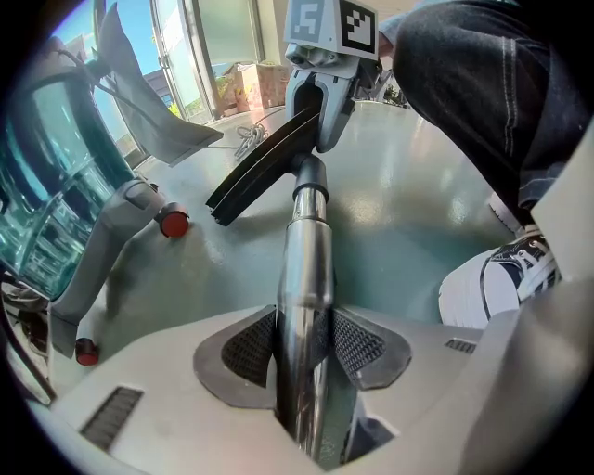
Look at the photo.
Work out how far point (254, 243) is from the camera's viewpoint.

16.3 cm

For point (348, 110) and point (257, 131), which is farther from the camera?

point (257, 131)

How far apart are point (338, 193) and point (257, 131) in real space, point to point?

31.8 cm

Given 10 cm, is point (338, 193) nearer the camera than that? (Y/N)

N

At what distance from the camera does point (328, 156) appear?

28.3 cm

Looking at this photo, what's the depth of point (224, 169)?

30.4 cm

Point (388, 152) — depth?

29.1 cm

